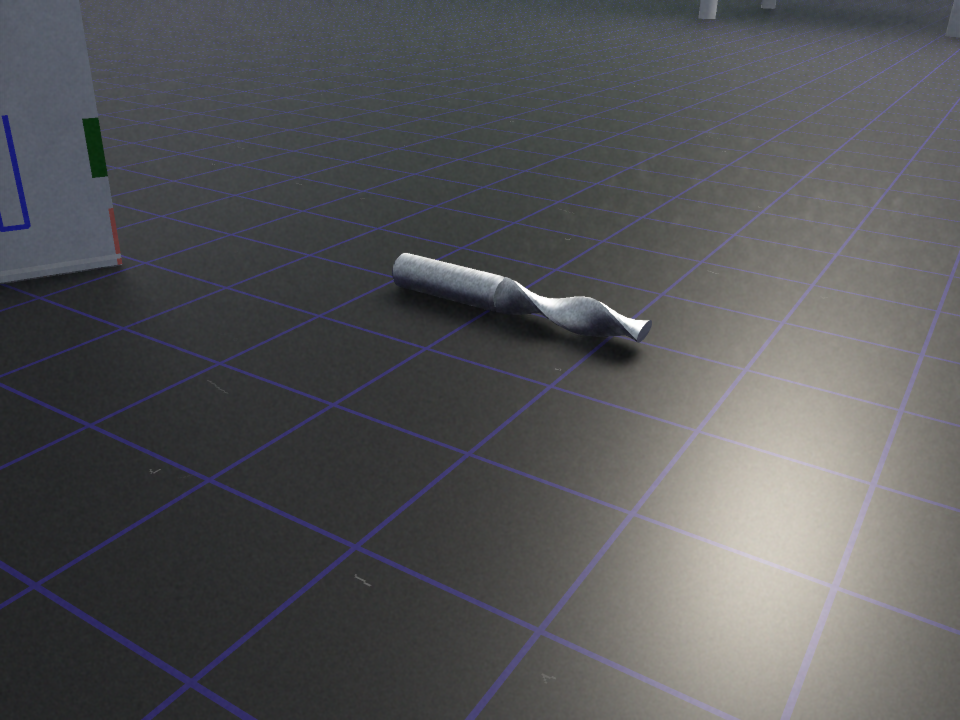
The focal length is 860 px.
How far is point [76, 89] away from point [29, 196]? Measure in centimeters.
3.9 cm

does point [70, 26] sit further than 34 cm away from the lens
No

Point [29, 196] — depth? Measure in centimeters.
28.6 cm

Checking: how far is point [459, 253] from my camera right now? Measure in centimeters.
33.4 cm

